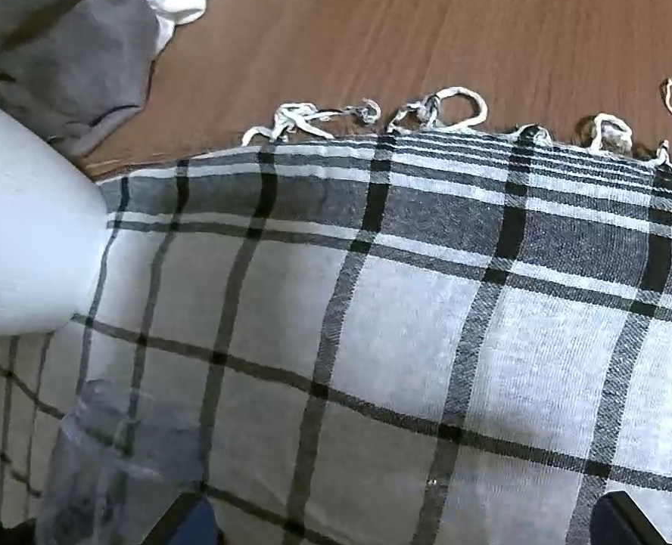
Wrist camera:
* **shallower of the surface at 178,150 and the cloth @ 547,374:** the cloth @ 547,374
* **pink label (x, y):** not in the image
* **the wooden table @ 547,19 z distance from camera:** 7.7in
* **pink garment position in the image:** no pink garment visible
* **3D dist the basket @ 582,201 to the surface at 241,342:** basket not found
